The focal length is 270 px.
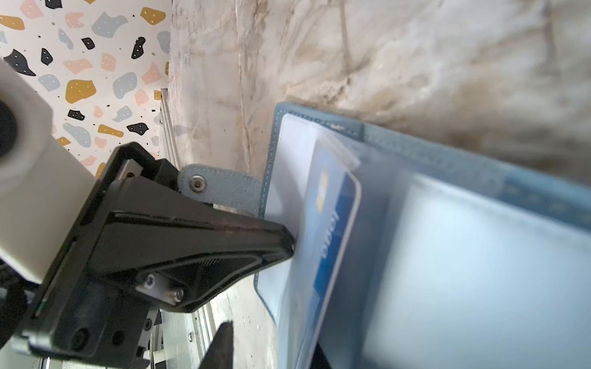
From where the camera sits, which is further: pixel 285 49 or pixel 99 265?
pixel 285 49

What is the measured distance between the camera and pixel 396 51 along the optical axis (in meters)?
0.08

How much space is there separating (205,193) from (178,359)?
0.44m

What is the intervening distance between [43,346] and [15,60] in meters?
0.56

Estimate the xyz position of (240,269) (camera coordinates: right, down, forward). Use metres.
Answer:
(-0.027, 0.038, 0.127)

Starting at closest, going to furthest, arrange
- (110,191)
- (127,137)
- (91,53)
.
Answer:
(110,191)
(91,53)
(127,137)

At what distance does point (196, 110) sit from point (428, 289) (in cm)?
28.6

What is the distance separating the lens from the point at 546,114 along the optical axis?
2.24 inches

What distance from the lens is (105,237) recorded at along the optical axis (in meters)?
0.11

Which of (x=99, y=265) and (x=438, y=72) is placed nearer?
(x=438, y=72)

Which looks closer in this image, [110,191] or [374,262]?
[374,262]

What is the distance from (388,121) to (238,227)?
0.07 m

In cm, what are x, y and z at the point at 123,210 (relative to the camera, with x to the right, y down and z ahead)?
(-7.7, 1.1, 11.3)

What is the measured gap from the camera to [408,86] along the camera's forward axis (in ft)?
0.26

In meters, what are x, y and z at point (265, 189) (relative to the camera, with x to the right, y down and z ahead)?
(-0.017, 0.002, 0.143)

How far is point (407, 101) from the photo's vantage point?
8.0 cm

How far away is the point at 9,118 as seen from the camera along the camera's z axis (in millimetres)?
73

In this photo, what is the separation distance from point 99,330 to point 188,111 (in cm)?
26.8

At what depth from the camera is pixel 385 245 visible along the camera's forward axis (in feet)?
0.25

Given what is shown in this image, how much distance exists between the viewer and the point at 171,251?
105mm

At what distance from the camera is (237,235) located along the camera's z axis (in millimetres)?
110

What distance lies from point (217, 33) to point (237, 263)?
0.18 m

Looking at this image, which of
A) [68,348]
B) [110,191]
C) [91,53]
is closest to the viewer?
[68,348]
